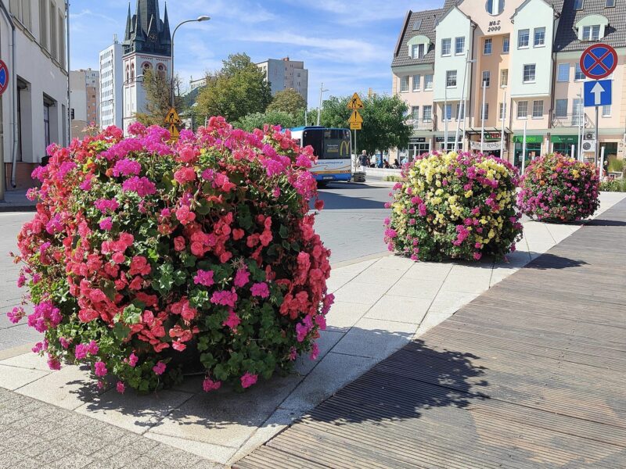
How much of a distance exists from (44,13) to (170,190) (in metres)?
27.4

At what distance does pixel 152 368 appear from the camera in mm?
3508

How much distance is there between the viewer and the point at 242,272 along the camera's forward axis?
3.40 metres

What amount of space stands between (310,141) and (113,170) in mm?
28840

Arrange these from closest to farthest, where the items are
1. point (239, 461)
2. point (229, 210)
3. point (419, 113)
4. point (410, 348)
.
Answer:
point (239, 461) < point (229, 210) < point (410, 348) < point (419, 113)

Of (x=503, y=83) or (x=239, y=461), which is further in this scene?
(x=503, y=83)

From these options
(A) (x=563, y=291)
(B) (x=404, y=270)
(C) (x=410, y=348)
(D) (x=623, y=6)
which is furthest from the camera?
(D) (x=623, y=6)

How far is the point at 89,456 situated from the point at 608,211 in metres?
17.2

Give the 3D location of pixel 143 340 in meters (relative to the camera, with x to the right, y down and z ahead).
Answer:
(-0.92, 0.58, 3.40)

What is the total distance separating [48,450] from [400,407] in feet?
6.11

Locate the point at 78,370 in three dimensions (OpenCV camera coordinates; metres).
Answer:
(-1.54, 0.90, 4.10)

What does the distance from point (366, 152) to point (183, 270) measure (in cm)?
5496

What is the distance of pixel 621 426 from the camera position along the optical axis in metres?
3.40

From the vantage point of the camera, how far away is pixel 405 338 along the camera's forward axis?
16.2ft

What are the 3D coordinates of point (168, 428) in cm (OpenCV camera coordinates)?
(-76, 102, 329)

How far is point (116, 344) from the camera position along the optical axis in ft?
11.1

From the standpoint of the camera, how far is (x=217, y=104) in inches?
2953

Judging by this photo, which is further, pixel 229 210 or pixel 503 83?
pixel 503 83

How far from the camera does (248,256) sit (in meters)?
3.56

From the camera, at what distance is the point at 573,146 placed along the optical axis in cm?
4744

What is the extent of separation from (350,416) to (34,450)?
1.62 meters

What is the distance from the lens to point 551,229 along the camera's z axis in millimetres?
12734

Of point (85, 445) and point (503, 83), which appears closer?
point (85, 445)
